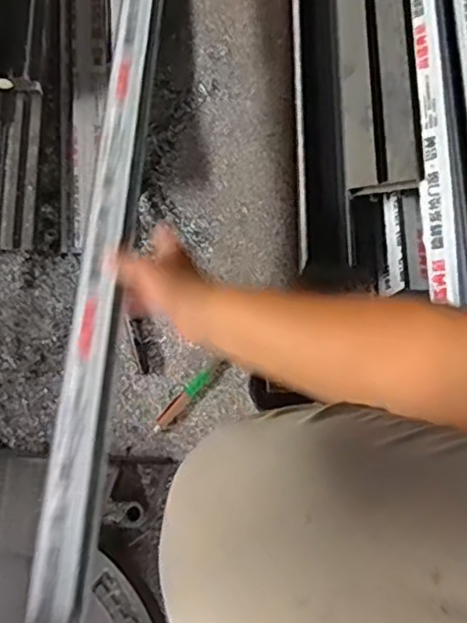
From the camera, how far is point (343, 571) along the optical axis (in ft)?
0.813

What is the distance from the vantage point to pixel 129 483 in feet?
2.188

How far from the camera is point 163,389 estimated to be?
0.736 m

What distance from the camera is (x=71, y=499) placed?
1.807 ft

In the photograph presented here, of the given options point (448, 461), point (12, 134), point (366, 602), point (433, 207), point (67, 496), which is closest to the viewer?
point (366, 602)

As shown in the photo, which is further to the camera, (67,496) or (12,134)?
(12,134)

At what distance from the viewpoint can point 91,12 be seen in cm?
83.2

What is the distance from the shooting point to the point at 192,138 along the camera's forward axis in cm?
81.3

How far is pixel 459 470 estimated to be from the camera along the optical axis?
0.280 m

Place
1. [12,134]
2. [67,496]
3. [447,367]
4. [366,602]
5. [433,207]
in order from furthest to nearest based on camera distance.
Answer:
[12,134]
[433,207]
[67,496]
[447,367]
[366,602]

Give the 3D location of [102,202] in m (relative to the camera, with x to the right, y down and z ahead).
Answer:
(-0.139, -0.117, 0.645)

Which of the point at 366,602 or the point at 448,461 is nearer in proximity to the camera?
the point at 366,602

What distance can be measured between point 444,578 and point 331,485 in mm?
54

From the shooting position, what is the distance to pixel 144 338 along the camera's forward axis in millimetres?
742

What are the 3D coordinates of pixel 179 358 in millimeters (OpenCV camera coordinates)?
(-66, 55, 743)

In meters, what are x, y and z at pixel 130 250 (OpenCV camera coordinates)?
(-0.104, -0.063, 0.614)

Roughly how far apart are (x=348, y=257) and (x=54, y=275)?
359mm

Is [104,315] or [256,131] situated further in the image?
[256,131]

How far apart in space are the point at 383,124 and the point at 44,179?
0.429 meters

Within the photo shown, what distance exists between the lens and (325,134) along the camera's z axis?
2.471ft

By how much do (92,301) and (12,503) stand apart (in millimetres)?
219

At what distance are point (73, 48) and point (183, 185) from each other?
0.824 feet

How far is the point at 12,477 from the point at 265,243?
1.297ft
